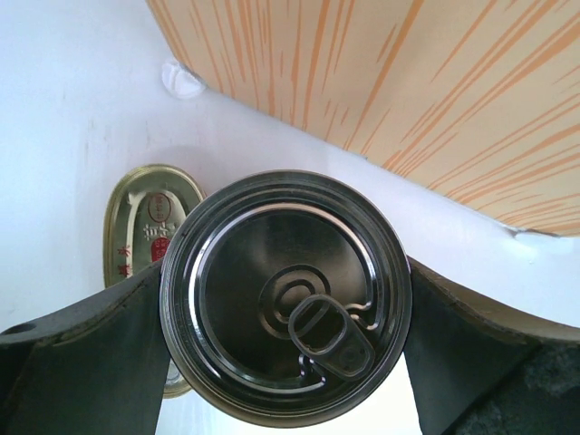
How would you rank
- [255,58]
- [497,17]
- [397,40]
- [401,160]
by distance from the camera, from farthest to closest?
[401,160] → [255,58] → [397,40] → [497,17]

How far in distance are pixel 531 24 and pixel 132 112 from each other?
26.6cm

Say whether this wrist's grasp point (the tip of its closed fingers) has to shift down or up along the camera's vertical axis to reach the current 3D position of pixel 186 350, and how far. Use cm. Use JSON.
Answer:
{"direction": "down", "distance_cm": 2.2}

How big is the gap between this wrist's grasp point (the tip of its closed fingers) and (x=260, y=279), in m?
0.034

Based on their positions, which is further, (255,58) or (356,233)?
(255,58)

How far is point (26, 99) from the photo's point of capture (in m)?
0.280

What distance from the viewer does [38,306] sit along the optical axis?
25.8cm

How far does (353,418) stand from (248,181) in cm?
21.8

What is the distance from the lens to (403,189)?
275 millimetres

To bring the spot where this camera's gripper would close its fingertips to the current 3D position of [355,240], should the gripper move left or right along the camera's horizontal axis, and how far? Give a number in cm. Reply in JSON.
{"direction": "right", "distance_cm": 2.3}

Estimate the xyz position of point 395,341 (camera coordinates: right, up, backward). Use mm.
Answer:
(32, -38, -110)

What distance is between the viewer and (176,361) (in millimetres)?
105

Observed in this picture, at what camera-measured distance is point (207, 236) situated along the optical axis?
113mm

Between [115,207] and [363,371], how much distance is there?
0.584ft

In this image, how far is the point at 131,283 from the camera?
0.356ft

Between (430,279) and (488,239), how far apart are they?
0.198 m

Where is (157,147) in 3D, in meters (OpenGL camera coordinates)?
(-0.107, 0.056, -0.277)

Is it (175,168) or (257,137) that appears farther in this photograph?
(257,137)

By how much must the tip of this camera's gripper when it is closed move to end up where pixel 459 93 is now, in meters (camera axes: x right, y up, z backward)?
(0.076, 0.074, -0.006)

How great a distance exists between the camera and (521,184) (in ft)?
0.657

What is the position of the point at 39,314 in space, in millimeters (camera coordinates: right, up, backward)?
(-187, -71, -257)

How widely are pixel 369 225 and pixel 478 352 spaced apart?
51mm

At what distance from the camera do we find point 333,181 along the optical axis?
0.390 ft

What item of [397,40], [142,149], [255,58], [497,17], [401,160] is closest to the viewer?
[497,17]

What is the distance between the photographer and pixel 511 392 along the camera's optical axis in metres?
0.067

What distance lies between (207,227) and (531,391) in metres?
0.091

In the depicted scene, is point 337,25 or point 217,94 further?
point 217,94
